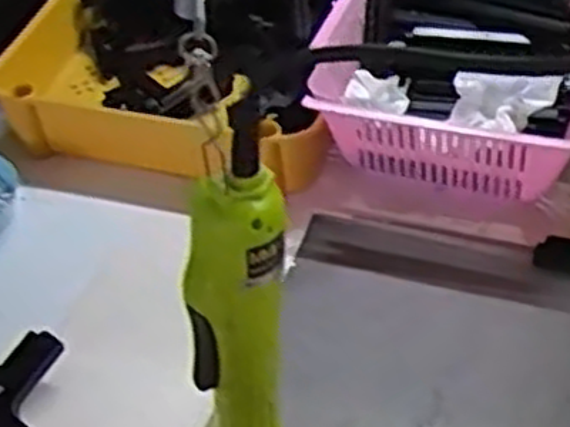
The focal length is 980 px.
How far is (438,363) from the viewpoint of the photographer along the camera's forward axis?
24.65 inches

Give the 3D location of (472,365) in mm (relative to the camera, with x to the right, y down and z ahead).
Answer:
(122, 98, 626)

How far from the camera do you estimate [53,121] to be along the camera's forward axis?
803 millimetres

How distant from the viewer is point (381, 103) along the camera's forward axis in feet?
2.44

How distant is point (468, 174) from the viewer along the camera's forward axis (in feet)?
2.42

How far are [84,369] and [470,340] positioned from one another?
0.26 meters

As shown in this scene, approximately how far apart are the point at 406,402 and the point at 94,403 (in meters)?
0.20

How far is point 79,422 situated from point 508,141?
0.34 metres

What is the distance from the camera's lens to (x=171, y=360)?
25.18 inches

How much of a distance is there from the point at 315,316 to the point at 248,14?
344 millimetres

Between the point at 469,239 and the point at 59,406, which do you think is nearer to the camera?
the point at 59,406

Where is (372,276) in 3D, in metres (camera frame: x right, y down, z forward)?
(0.062, 0.045, 0.697)

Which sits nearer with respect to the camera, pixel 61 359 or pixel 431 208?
pixel 61 359

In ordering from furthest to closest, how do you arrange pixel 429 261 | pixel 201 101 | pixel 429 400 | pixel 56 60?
pixel 56 60 > pixel 429 261 > pixel 429 400 > pixel 201 101

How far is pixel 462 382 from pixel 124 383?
0.22m

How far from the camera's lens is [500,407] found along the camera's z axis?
0.61 metres

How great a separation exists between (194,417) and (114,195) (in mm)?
237

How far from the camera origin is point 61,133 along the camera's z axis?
31.83 inches

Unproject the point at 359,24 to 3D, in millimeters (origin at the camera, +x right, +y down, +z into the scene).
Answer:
(63, -155, 826)

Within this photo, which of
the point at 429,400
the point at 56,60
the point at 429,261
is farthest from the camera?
the point at 56,60

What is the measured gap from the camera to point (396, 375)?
62.2 centimetres

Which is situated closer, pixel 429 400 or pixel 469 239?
pixel 429 400

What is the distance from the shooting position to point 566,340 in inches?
25.30
